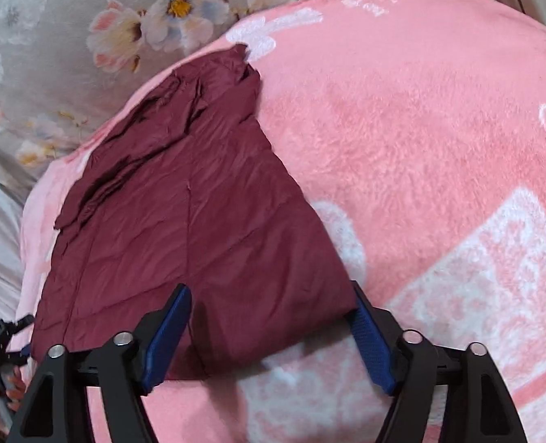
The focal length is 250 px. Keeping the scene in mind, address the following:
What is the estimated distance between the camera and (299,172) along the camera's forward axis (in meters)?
0.176

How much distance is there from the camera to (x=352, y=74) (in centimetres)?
21.4

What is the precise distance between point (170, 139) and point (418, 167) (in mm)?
257

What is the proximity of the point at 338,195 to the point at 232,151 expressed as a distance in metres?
0.100

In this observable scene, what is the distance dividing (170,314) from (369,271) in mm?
95

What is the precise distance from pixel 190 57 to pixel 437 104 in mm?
622

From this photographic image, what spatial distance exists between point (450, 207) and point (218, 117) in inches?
9.09

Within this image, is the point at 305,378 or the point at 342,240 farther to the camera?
the point at 342,240

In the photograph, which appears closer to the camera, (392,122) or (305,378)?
(305,378)

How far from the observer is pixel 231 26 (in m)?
0.514

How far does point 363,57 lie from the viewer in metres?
0.224

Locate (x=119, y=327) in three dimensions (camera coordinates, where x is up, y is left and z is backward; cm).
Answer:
(-7.7, 11.1, -14.7)

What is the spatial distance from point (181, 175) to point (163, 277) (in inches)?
4.15

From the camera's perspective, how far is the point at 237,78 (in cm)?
29.0

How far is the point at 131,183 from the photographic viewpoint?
277 millimetres

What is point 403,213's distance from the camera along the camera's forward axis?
12.6 centimetres

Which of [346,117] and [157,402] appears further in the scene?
[346,117]

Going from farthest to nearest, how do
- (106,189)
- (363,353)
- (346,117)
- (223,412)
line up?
1. (106,189)
2. (346,117)
3. (223,412)
4. (363,353)

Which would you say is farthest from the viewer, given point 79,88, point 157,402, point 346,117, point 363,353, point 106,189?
point 79,88

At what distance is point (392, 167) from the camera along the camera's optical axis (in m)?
0.142

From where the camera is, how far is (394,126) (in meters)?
0.158

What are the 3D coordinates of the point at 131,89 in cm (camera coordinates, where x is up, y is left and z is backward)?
(38.7, 40.6, -57.8)

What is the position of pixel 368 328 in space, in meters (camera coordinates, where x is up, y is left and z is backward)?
(-0.040, -0.036, -0.084)
